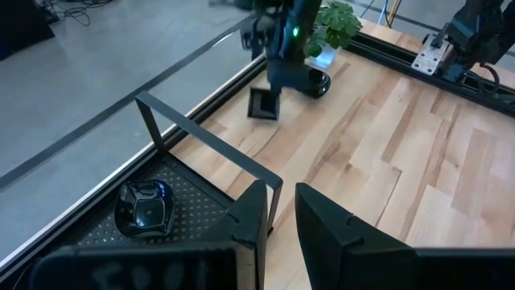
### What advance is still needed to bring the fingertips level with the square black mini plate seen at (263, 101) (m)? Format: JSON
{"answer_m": 0.439}

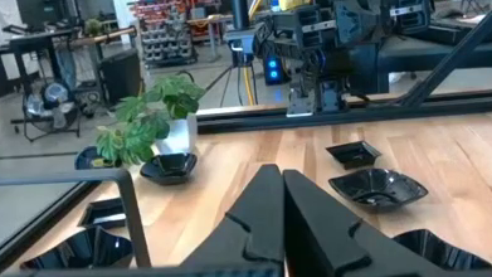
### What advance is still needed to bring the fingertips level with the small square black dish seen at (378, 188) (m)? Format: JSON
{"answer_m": 0.277}

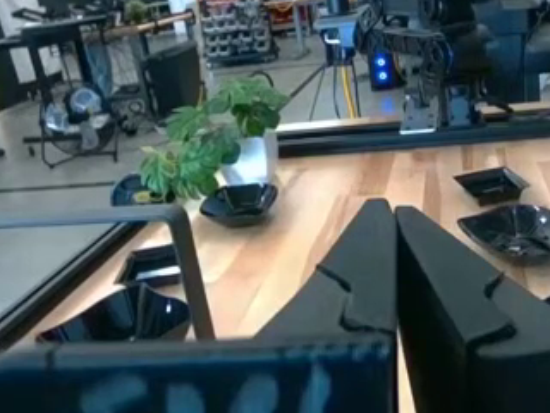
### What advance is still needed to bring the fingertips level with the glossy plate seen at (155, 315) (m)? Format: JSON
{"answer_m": 0.217}

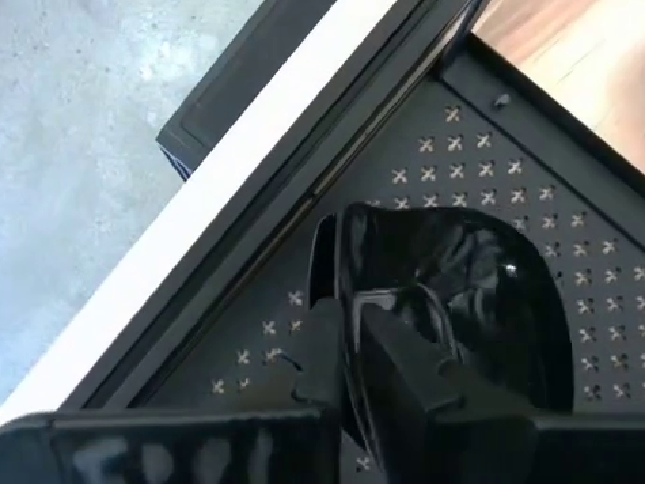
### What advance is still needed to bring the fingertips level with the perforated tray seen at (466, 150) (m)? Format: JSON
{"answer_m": 0.076}

